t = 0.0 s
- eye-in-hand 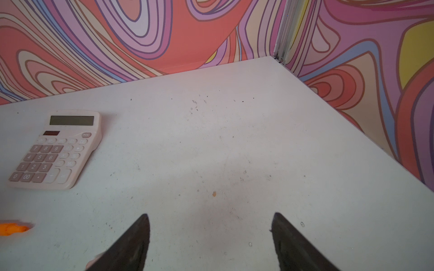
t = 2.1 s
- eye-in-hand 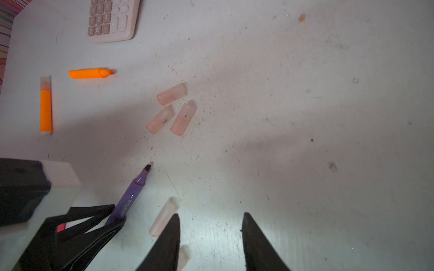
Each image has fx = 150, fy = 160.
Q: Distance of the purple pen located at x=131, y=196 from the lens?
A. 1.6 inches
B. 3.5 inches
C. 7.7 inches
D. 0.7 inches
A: C
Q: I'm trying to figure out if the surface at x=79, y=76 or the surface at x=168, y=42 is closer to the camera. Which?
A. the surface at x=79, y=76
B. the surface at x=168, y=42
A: B
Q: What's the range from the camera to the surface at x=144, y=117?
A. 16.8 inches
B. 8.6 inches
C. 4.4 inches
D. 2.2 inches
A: B
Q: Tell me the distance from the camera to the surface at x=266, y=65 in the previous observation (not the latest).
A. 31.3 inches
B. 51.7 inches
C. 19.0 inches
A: C
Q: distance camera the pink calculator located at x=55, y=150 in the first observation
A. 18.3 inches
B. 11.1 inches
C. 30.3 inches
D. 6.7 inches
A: B
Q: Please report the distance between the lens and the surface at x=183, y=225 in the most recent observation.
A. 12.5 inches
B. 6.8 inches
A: B
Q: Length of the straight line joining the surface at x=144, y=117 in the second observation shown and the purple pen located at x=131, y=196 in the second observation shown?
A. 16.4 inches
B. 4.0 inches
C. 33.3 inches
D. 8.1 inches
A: B
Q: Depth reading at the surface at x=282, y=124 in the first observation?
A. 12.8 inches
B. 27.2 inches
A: A
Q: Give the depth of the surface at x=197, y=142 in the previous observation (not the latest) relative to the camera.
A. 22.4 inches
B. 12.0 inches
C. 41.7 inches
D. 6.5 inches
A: B
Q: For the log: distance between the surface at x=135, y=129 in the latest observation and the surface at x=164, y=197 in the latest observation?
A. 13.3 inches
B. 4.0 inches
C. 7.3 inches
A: B
